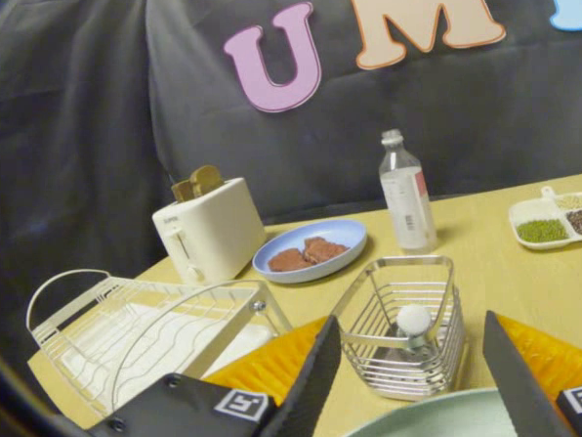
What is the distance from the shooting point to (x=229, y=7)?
31.04 inches

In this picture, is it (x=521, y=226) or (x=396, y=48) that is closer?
(x=521, y=226)

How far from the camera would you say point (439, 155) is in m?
0.67

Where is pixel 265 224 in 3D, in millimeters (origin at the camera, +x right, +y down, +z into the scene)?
(-82, 21, 996)

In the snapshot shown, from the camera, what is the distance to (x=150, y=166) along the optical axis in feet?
3.56

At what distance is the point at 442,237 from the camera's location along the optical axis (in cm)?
46.9

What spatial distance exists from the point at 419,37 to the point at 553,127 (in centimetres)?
39.7

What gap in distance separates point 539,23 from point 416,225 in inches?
24.17

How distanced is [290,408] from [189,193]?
57.8cm

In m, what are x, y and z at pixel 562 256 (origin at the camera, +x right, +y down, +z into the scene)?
(0.315, 0.062, 0.278)

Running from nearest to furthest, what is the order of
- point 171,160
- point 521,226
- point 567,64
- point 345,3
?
point 521,226 → point 567,64 → point 345,3 → point 171,160

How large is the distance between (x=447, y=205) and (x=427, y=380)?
0.47m

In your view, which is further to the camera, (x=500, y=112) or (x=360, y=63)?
(x=360, y=63)

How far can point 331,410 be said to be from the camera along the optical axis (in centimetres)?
24.9

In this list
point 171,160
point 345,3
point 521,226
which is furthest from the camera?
point 171,160

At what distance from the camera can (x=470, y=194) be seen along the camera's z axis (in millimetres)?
670

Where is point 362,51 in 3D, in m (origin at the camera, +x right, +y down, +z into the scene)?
(0.140, -0.460, 0.663)

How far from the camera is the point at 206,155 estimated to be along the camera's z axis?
1.01m

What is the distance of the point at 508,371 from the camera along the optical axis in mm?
89

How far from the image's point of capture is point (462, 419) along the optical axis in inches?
6.45

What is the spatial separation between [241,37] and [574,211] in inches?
37.78

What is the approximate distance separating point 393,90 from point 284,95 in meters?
0.29

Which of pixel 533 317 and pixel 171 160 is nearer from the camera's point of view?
pixel 533 317
